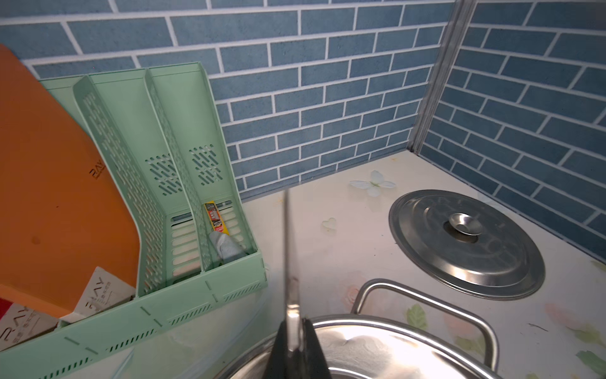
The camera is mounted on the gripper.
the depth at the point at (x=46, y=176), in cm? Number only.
26.3
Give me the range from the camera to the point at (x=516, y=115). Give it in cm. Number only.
47.0
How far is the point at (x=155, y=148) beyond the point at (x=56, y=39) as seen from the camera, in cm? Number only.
11.5
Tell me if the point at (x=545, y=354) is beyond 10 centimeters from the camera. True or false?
True.
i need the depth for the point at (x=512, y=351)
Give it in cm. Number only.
28.9
